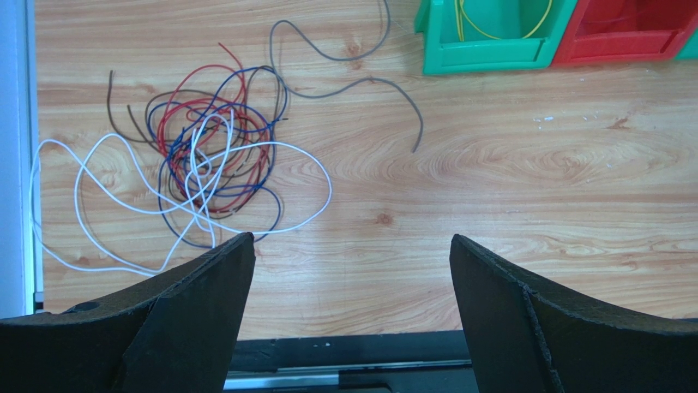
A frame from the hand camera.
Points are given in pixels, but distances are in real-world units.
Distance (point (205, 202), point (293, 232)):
9 centimetres
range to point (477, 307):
12 centimetres
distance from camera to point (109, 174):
35 centimetres
